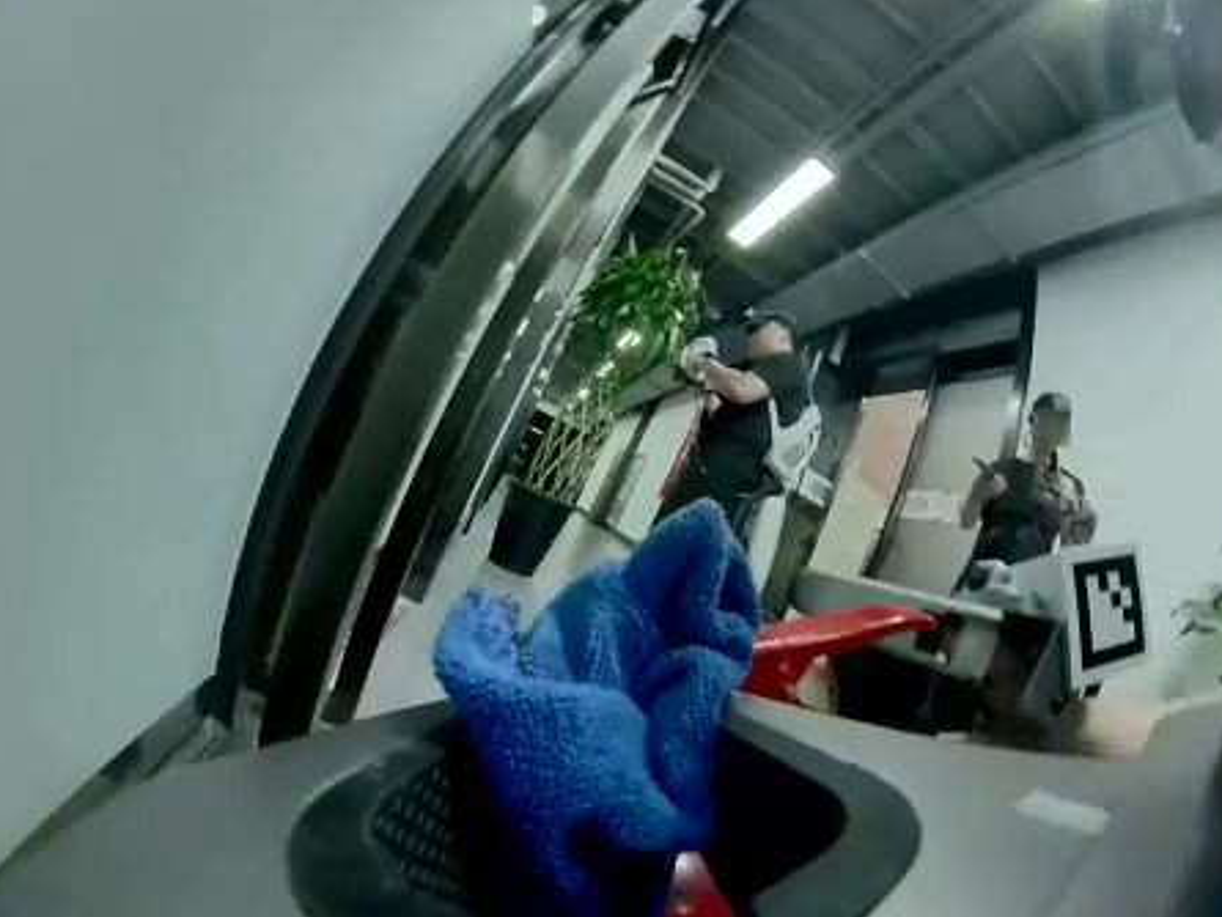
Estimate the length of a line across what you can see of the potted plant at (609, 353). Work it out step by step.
Actual size ≈ 161.2 cm
Edges: (497, 524), (677, 251)
Size in pixels = sqrt((677 - 497)^2 + (524 - 251)^2) = 327 px
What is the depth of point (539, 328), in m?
1.157
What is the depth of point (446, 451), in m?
0.492
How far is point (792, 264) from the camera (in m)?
3.420
